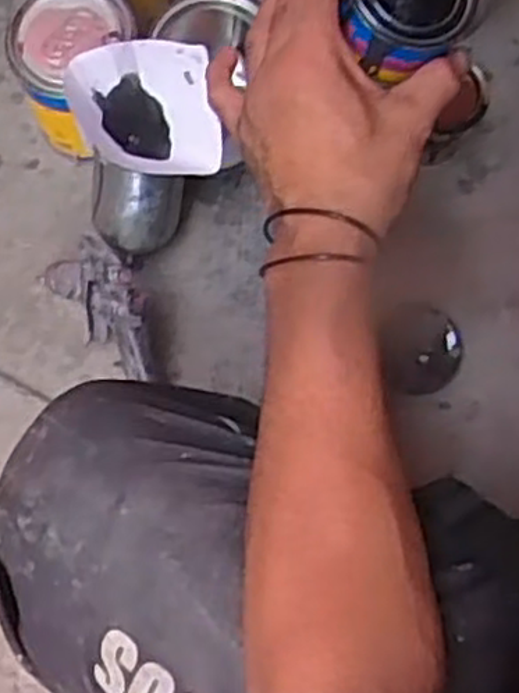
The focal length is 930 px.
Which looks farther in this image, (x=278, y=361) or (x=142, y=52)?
(x=142, y=52)

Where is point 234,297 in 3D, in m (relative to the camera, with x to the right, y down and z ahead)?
(-0.023, -0.044, 0.831)

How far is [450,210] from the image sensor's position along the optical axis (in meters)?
0.85

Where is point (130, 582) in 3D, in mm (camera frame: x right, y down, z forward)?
(-60, 108, 427)

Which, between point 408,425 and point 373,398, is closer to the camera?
point 373,398

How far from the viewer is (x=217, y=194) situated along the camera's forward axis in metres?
0.84

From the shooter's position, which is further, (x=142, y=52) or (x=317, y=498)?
(x=142, y=52)

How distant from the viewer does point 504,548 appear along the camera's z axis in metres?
0.47

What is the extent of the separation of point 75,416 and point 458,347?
0.46 meters

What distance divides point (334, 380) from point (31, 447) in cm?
15.5

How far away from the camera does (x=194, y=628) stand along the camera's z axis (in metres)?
0.42

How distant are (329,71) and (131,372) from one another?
1.174 ft

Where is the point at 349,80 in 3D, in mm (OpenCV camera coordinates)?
(44, -131, 459)

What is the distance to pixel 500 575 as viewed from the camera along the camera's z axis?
0.46 m

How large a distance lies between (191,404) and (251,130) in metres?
0.15

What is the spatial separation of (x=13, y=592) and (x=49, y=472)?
7.3cm

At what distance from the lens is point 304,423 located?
41.8 centimetres

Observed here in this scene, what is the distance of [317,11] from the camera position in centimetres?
45.2

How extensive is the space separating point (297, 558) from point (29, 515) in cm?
13.5

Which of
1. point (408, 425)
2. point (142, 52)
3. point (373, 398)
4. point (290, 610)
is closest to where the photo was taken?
point (290, 610)

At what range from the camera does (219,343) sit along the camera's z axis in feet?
2.70

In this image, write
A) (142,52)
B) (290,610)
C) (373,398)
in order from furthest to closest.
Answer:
(142,52), (373,398), (290,610)

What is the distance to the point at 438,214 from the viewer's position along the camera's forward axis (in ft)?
2.75
